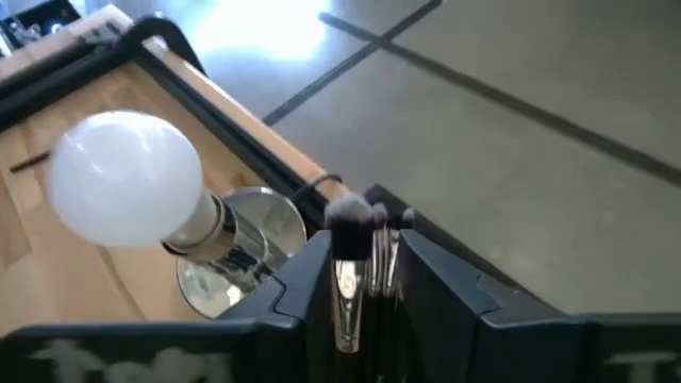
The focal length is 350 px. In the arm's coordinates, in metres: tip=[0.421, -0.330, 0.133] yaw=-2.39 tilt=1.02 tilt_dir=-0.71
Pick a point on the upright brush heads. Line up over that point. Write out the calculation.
Upright brush heads: pixel (356, 217)
Where the gripper would land: (375, 265)
Gap right in the picture ≈ -0.005 m
Gap up in the picture ≈ 0.015 m
Picture right, in the arm's axes = (cos(yaw), sin(yaw)) = (cos(-2.39), sin(-2.39)) = (-0.731, -0.683)
Picture up, in the arm's axes = (-sin(yaw), cos(yaw)) = (0.683, -0.731)
Move = gap right × picture right + gap up × picture up = -0.005 × (-0.731, -0.683) + 0.015 × (0.683, -0.731) = (0.014, -0.008) m
Target = tip + move = (0.421, -0.330) + (0.014, -0.008) = (0.435, -0.338) m
Length of the move = √(0.014² + (-0.008)²) = 0.016 m
Lined up already (within 0.02 m)? 0.016 < 0.02, so yes
